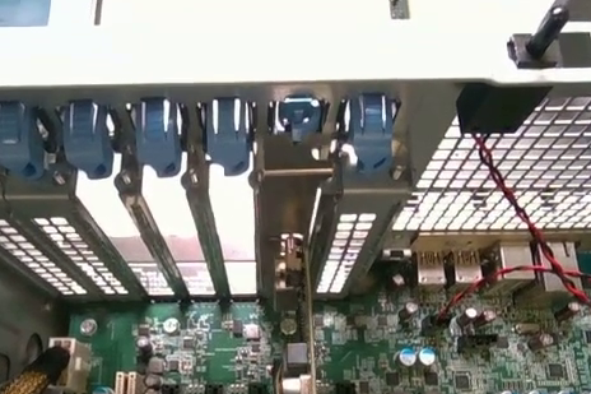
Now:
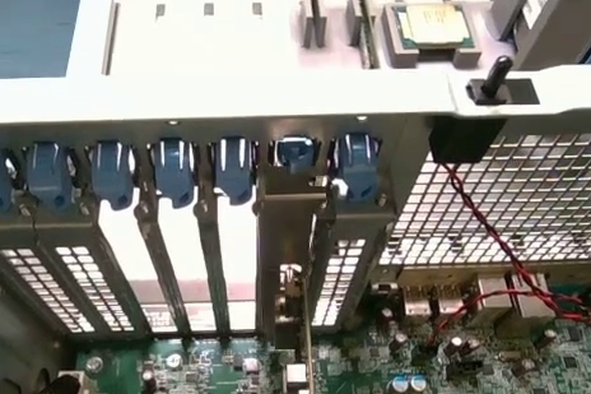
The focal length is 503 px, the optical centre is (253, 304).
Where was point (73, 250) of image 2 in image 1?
[51, 221]
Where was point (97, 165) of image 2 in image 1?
[70, 128]
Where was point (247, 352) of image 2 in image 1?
[248, 318]
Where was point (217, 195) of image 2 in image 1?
[208, 163]
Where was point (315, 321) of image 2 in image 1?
[320, 288]
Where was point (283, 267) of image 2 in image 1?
[284, 235]
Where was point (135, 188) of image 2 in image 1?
[116, 153]
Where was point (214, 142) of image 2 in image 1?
[205, 102]
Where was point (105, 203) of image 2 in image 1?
[81, 172]
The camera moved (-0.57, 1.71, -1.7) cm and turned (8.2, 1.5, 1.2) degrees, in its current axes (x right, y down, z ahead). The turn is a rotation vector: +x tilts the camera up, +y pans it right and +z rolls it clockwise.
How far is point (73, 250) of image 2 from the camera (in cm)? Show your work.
Same point in image 1: (51, 221)
Lens distortion: small
With the camera's turn undone = (51, 221) rotated by (-8.2, -1.5, -1.2) degrees = (37, 298)
Parallax in y = 298 - 250 = 48 px
Pixels from centre = 298 - 304 = -6 px
Depth = (focal length × move down - pixels from centre × move ahead) / parallax = (503 × 1.71 - (-6) × (-1.7)) / 48 = (860.13 - 10.2) / 48 = 849.93 / 48 = 17.7 cm
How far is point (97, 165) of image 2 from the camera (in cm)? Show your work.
Same point in image 1: (70, 128)
Lens distortion: small
With the camera's turn undone = (70, 128) rotated by (-8.2, -1.5, -1.2) degrees = (59, 208)
Parallax in y = 208 - 165 = 43 px
Pixels from centre = 208 - 304 = -96 px
Depth = (focal length × move down - pixels from centre × move ahead) / parallax = (503 × 1.71 - (-96) × (-1.7)) / 43 = (860.13 - 163.2) / 43 = 696.93 / 43 = 16.2 cm
